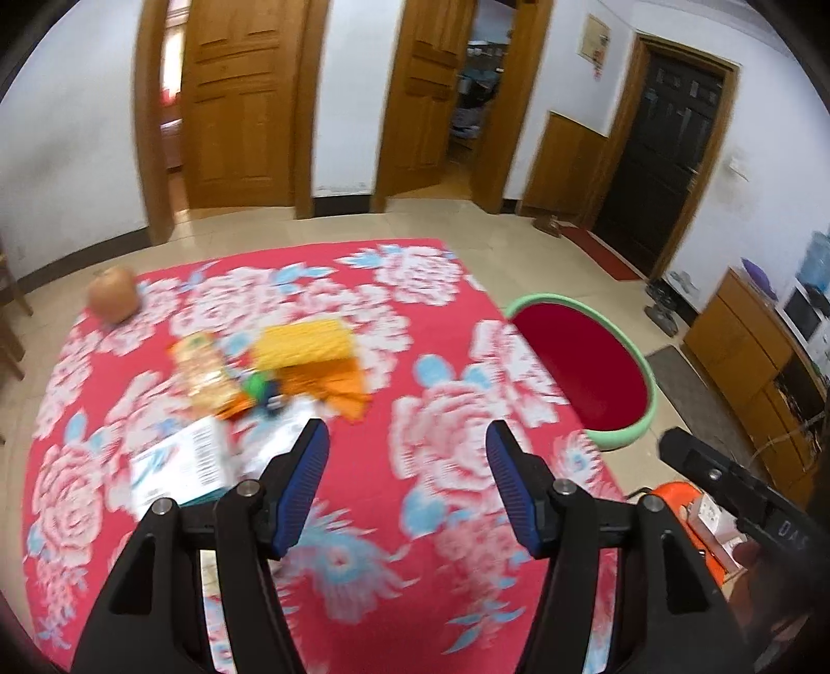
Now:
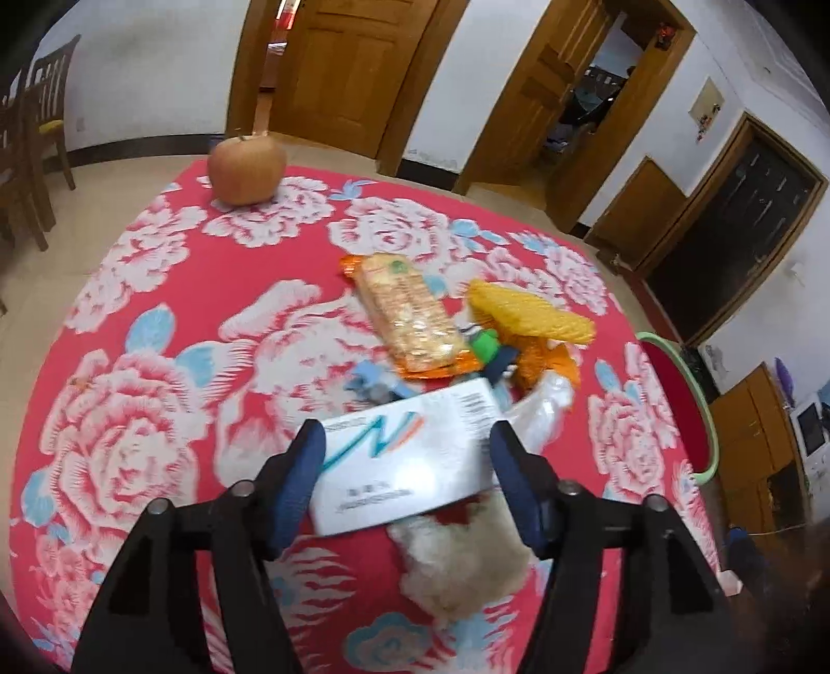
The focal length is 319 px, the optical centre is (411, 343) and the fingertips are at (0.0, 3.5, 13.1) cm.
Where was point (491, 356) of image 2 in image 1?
[259, 393]
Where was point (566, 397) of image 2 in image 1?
[307, 416]
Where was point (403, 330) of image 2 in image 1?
[193, 393]
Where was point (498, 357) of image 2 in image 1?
[266, 392]
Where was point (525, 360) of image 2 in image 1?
[288, 388]
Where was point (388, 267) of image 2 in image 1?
[188, 346]
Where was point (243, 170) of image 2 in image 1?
[106, 300]
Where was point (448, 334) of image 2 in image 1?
[225, 385]
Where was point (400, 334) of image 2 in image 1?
[191, 396]
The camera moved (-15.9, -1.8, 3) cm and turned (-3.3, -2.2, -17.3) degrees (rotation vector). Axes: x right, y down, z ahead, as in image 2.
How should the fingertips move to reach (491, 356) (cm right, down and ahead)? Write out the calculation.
Match in image 1: (259, 393)
Lens distortion: too large to triangulate
Depth ≈ 19.3 cm
Right of the camera ≈ 5.0 cm
Down from the camera ≈ 0.8 cm
Offset = (right, down, depth) - fingertips = (5.0, 0.8, 19.3) - (0.0, 3.5, 13.1) = (5.0, -2.7, 6.2) cm
Between the fingers? no
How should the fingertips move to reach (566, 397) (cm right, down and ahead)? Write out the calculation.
Match in image 1: (307, 416)
Lens distortion: too large to triangulate
Depth ≈ 16.9 cm
Right of the camera ≈ 9.1 cm
Down from the camera ≈ 3.2 cm
Offset = (right, down, depth) - fingertips = (9.1, 3.2, 16.9) - (0.0, 3.5, 13.1) = (9.1, -0.3, 3.8) cm
Between the fingers? no
